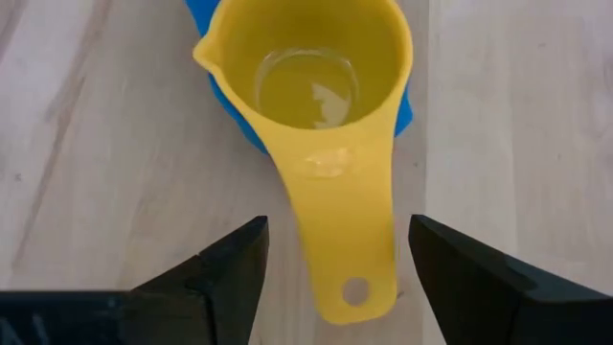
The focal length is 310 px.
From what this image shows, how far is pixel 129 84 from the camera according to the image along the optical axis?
0.165 meters

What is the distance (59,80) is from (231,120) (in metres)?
0.096

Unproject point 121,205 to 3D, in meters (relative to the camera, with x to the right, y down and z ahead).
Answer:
(-0.090, 0.015, 0.148)

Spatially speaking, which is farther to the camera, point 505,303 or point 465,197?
point 465,197

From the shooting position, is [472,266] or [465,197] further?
[465,197]

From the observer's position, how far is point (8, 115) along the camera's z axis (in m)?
0.158

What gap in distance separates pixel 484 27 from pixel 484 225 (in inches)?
4.69

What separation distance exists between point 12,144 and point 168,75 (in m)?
0.083

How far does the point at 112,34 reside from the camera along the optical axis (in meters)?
0.173

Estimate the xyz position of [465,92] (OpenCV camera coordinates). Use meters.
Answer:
(0.087, -0.046, 0.171)

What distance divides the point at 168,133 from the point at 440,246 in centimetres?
13.7

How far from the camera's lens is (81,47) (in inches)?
6.69

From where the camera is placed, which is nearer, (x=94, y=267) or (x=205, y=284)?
(x=205, y=284)

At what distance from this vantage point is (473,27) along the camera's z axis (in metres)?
0.183

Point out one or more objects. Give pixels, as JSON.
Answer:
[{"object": "yellow measuring cup", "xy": [306, 86]}]

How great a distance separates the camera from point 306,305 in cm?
13.9

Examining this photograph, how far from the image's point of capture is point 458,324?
7.7cm

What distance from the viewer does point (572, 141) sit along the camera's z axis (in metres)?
0.165
